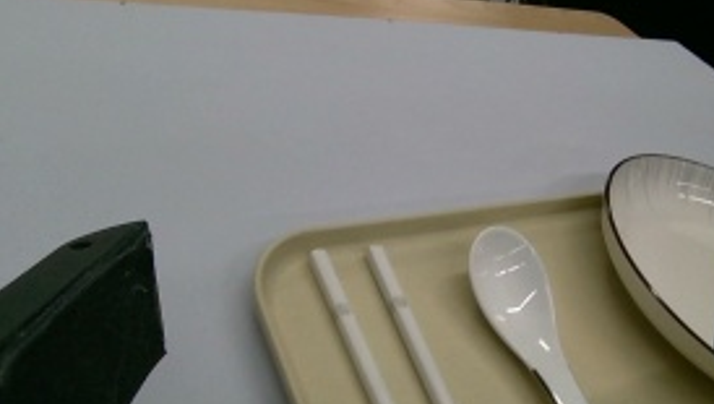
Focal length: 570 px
How far away does the spot at (410, 363) sit from the point where this was shot in cm? Number only. 22.3
How far away does the chopsticks at pixel (426, 371) sit from the point where this was shot in cm? Number only. 21.9
How far away does the spot at (254, 350) sit from the point where this was shot in cm? Number only. 21.1
How far away does the spot at (53, 290) sit from the point where this was shot in cm? Number only. 6.8
How far away does the spot at (697, 277) sit from the point where this was shot in cm? Number only. 32.1
